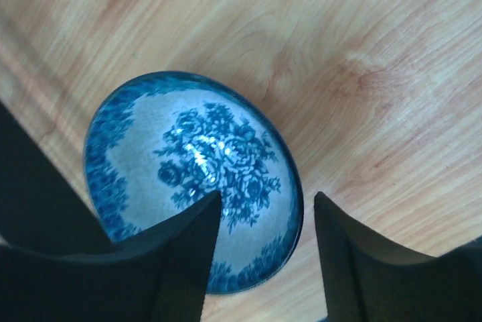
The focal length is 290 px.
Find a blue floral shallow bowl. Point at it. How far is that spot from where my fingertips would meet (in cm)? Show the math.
Where the fingertips would meet: at (267, 197), depth ≈ 14.9 cm
Blue floral shallow bowl: at (183, 142), depth ≈ 17.0 cm
Forward = object depth - fingertip depth = 17.0 - 14.9 = 2.1 cm
Right of the fingertips ≈ -5.0 cm
Down from the fingertips ≈ -2.9 cm
Straight-line distance = √(forward² + right² + down²) = √(2.1² + (-5.0)² + (-2.9)²) = 6.1 cm
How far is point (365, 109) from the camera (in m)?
0.164
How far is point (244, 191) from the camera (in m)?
0.170
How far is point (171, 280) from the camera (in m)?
0.082
